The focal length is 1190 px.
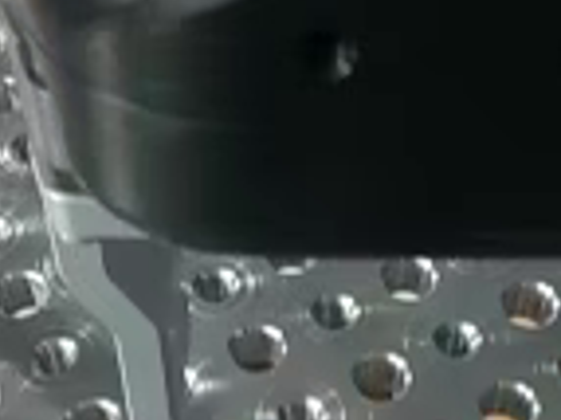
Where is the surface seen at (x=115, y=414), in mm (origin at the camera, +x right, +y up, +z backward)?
(-25, -31, -180)

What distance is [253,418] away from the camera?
0.585ft

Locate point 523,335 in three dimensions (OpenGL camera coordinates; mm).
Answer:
(39, -20, -187)

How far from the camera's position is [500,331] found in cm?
18.7

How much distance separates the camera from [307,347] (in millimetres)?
186

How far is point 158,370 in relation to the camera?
0.150 metres

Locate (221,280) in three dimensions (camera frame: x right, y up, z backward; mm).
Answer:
(-10, -12, -195)

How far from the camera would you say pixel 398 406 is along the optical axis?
0.179 metres

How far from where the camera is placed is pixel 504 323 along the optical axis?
0.618 ft

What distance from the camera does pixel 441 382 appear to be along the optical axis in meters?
0.181

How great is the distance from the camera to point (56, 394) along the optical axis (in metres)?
0.182

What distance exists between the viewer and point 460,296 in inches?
7.56
